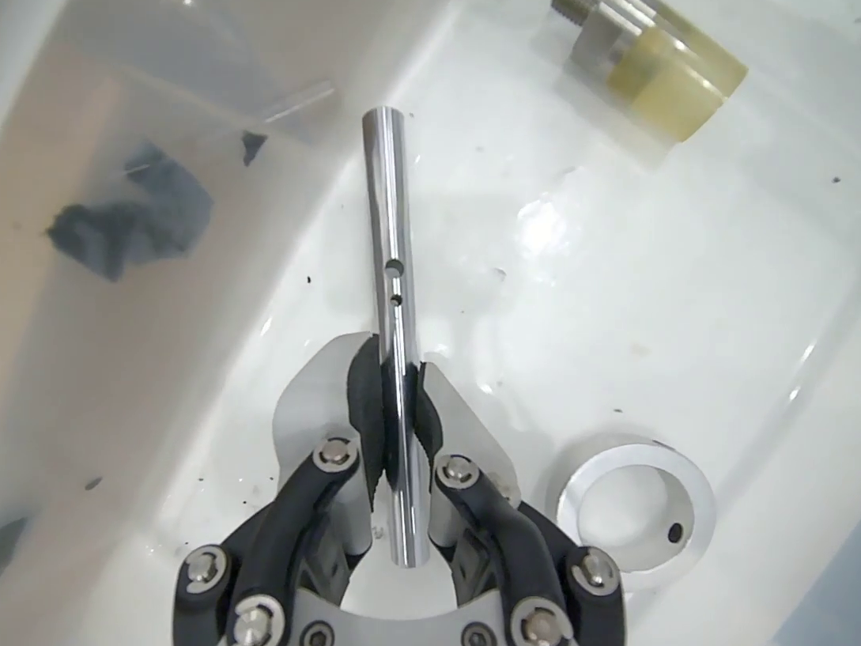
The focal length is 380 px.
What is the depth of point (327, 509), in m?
0.082
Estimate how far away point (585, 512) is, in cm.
12.7
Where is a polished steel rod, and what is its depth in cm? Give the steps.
Location: (385, 123)
Edge pixels: (382, 107), (412, 566)
Apparent size = sqrt((412 - 382)^2 + (566 - 107)^2) = 460 px
Physical size: about 15.0 cm
Depth = focal length * physical size / apparent size = 380 * 15.0 / 460 = 12.4 cm
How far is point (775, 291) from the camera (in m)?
0.115
